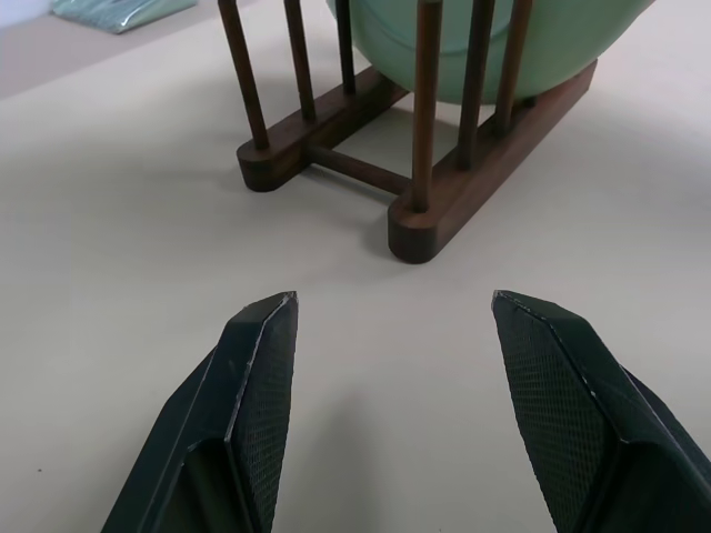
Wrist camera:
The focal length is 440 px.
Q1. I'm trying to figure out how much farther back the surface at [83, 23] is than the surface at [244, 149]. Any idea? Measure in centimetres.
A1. 23.3

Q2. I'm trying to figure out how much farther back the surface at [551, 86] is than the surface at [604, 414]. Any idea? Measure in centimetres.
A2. 15.9

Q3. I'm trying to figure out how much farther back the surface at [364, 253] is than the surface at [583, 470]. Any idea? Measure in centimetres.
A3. 13.0

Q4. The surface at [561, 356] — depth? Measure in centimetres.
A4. 7.1

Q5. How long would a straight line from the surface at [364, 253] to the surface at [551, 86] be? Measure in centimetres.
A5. 13.1

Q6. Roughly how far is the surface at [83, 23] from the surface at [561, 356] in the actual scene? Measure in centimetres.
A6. 58.2

